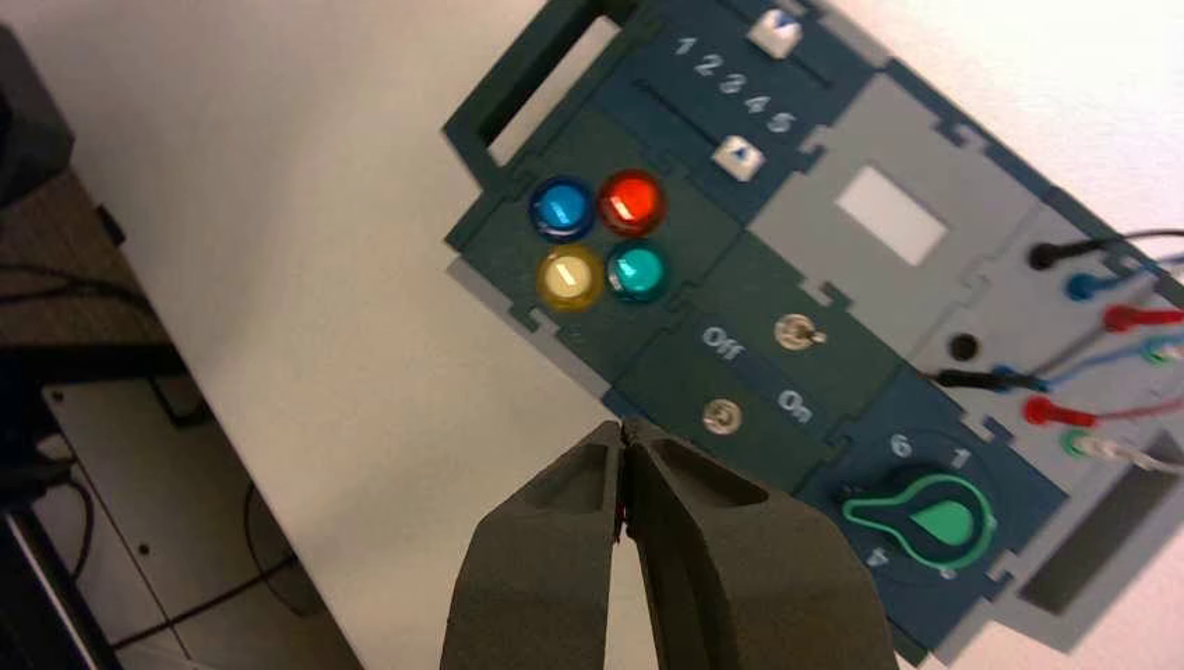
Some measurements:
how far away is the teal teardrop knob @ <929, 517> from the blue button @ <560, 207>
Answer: 22 cm
